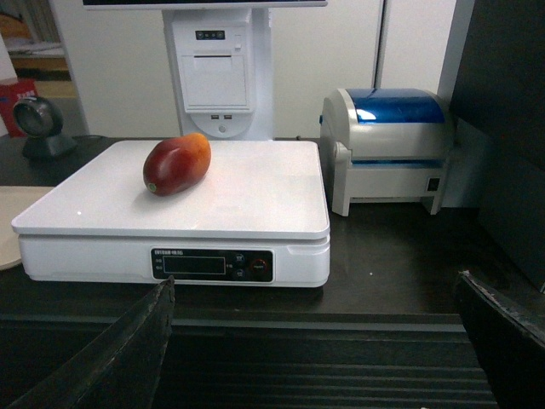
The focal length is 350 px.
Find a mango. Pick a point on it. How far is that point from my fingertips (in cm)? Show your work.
Where the fingertips would meet: at (311, 291), depth ≈ 10.1 cm
Mango: at (176, 164), depth ≈ 40.1 cm
Ahead = object depth - fingertip depth = 40.1 - 10.1 = 30.0 cm
Right of the fingertips ≈ -13.0 cm
Down from the fingertips ≈ -8.0 cm
Straight-line distance = sqrt(ahead^2 + right^2 + down^2) = sqrt(30.0^2 + (-13.0)^2 + (-8.0)^2) = 33.7 cm
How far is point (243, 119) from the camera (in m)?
0.64
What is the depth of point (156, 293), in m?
0.09
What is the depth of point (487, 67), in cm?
39.9
